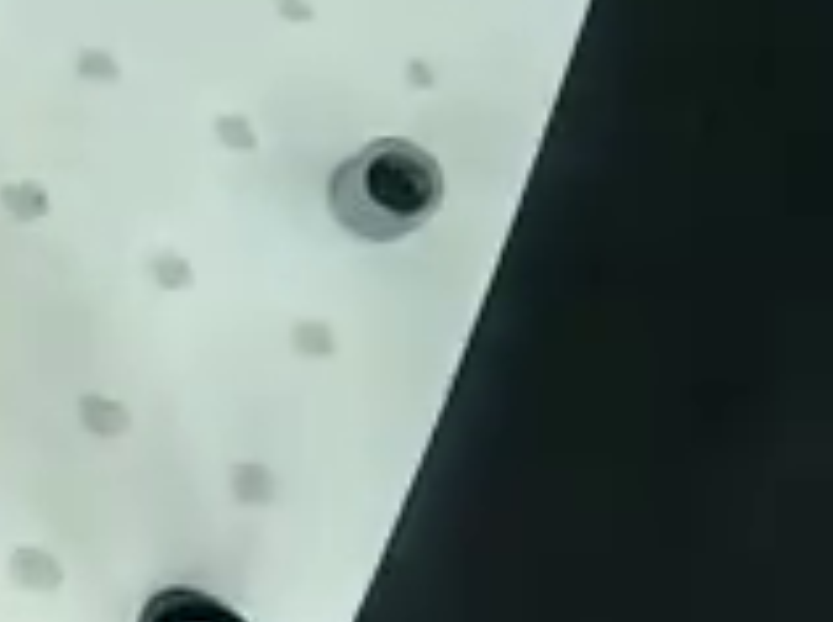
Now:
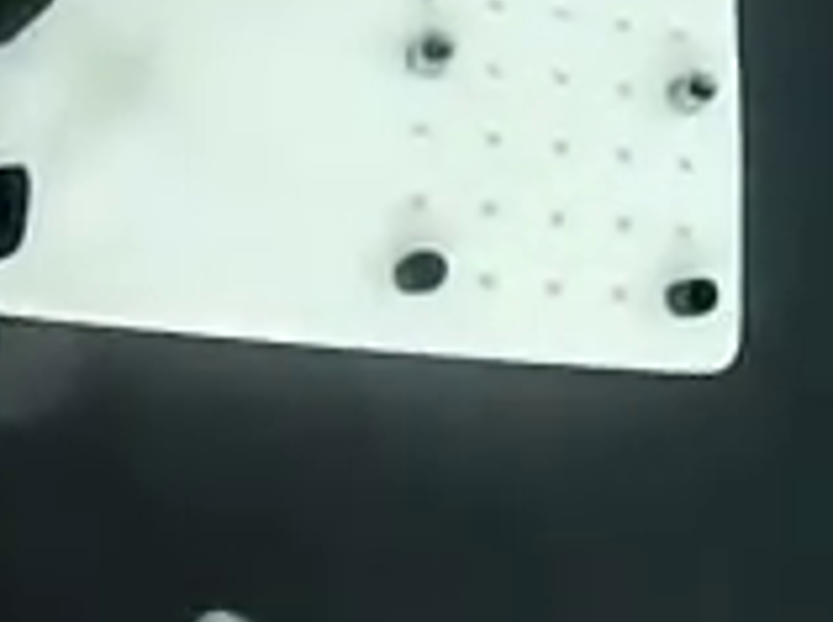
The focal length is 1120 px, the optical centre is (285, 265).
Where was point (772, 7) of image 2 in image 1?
[646, 99]
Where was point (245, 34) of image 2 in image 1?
out of view
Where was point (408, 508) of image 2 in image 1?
out of view
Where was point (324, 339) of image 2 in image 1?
out of view
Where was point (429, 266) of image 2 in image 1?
out of view
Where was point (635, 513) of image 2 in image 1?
out of view
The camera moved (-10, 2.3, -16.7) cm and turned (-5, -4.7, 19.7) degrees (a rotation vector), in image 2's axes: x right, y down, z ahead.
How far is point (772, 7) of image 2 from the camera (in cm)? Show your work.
Same point in image 1: (646, 99)
Lens distortion: too large to triangulate
Depth ≈ 32.3 cm
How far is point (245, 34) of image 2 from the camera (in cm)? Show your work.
Same point in image 1: out of view, so can't triangulate
Depth ≈ 29.5 cm
